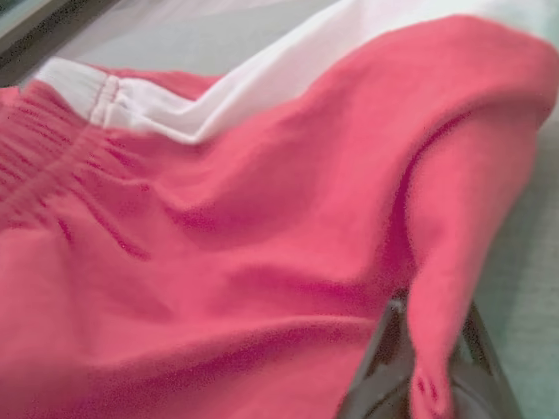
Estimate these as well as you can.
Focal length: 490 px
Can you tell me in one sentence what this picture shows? A dark gripper is pinching a pinkish-red garment with a white stripe and a gathered edge, lying on a pale surface.
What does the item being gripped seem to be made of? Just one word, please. Fabric
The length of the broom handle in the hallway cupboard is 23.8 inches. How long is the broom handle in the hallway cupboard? 23.8 inches
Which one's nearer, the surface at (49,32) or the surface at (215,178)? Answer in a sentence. The surface at (215,178) is closer to the camera.
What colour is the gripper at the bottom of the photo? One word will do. Grey
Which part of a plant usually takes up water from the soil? The roots
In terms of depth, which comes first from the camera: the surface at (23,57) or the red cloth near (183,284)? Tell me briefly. Closer: the red cloth near (183,284)
